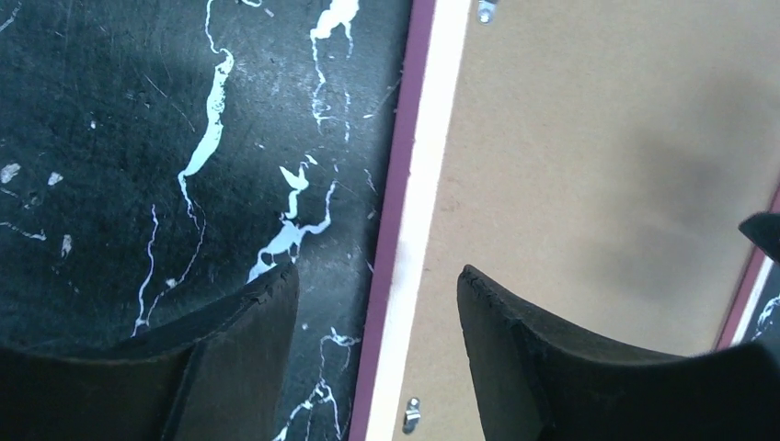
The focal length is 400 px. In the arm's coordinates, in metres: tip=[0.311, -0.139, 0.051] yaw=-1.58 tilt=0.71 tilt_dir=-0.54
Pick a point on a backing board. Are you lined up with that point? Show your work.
Backing board: at (570, 138)
Where the gripper would land if it went straight down: (344, 241)
Offset right in the image: about 0.123 m
Offset up in the image: about 0.045 m
Image right, in the arm's axes = (cos(yaw), sin(yaw)) = (cos(-1.58), sin(-1.58)) = (-0.009, -1.000)
Image up, in the arm's axes = (-sin(yaw), cos(yaw)) = (1.000, -0.009)
Move = offset right * image right + offset up * image up = 0.123 * (-0.009, -1.000) + 0.045 * (1.000, -0.009) = (0.044, -0.123) m
Goal = tip + move = (0.311, -0.139) + (0.044, -0.123) = (0.355, -0.262) m
Length of the move = sqrt(0.044^2 + (-0.123)^2) = 0.131 m
Lined up (within 0.02 m)? 0.131 >= 0.02, so no
